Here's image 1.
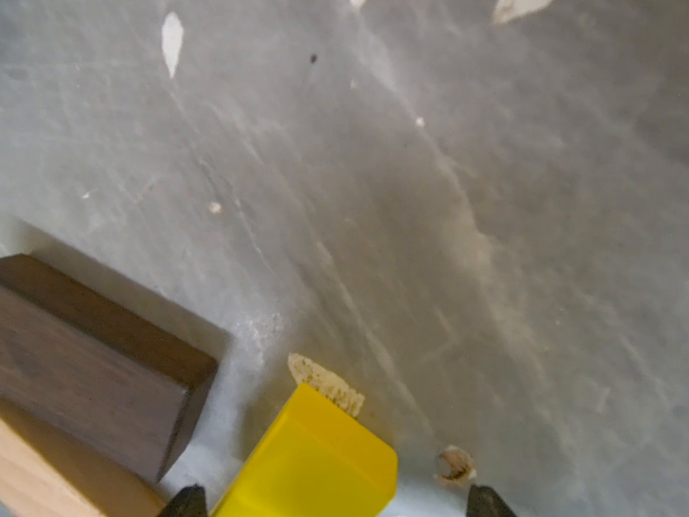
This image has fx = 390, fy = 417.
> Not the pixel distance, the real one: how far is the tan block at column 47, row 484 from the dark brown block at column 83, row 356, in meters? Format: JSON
{"result_m": 0.041}
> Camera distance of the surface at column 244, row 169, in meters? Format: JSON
{"result_m": 0.088}
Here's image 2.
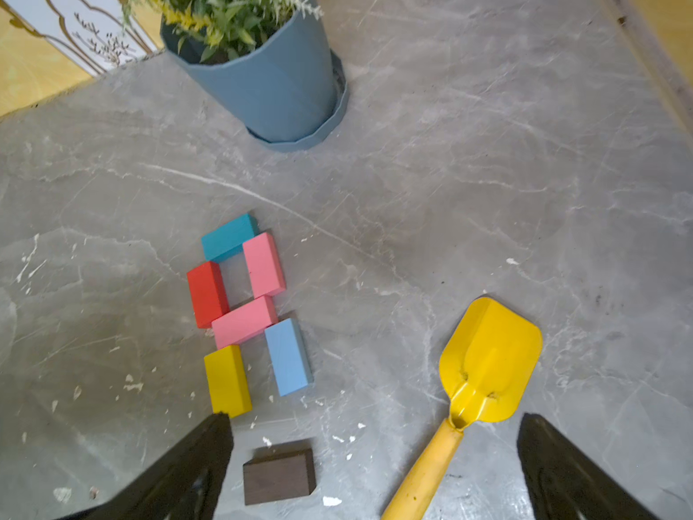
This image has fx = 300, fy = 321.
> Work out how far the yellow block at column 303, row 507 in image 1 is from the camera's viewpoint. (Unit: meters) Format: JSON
{"result_m": 0.087}
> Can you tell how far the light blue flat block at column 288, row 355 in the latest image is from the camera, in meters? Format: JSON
{"result_m": 0.288}
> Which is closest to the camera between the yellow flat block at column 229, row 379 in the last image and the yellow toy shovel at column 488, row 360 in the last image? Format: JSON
{"result": "yellow toy shovel"}
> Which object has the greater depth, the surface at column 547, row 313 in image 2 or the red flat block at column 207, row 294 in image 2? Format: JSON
{"result": "red flat block at column 207, row 294 in image 2"}
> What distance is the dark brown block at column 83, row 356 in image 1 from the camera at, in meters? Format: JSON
{"result_m": 0.087}
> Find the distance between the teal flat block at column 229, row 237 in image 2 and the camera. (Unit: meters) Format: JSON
{"result_m": 0.337}
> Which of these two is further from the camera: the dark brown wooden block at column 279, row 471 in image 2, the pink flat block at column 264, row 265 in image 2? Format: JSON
{"result": "pink flat block"}
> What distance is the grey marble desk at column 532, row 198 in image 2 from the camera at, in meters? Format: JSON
{"result_m": 0.279}
